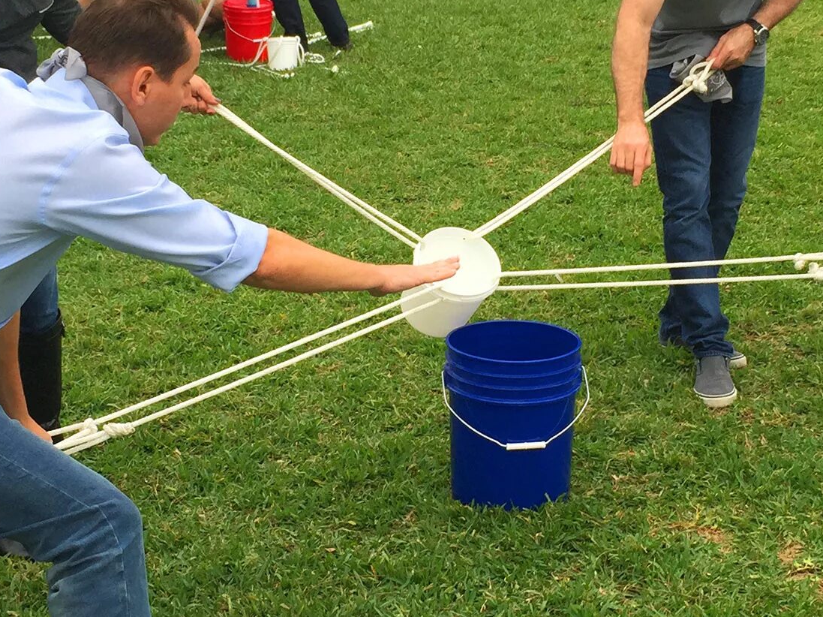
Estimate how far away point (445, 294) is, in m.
3.447
